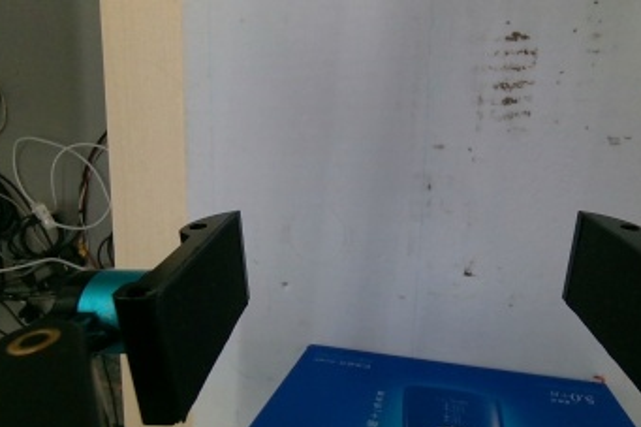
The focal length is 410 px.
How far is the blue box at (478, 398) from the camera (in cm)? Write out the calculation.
Actual span ≈ 25.2 cm
Edges: (271, 398), (613, 398)
Apparent span = 613 − 271 = 342 px
Depth = focal length × actual span / apparent span = 410 × 25.2 / 342 = 30.2 cm
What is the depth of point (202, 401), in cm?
39.1
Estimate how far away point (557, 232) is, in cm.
31.0
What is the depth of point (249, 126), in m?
0.336
